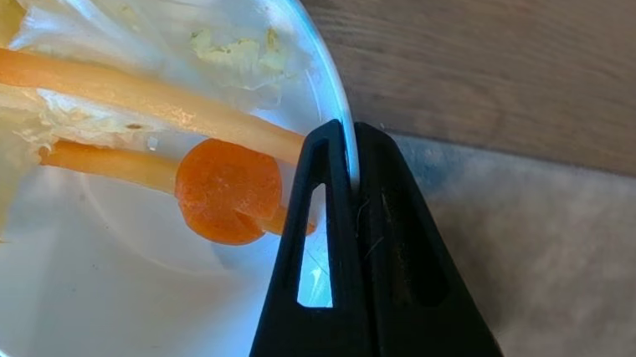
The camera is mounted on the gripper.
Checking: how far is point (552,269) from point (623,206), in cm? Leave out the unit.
14.6
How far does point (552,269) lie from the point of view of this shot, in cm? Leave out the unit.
85.8
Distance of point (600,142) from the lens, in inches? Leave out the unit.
27.8
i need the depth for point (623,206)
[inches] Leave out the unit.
30.7
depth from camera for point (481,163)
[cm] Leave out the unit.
71.5
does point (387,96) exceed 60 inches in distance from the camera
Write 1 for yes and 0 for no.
0
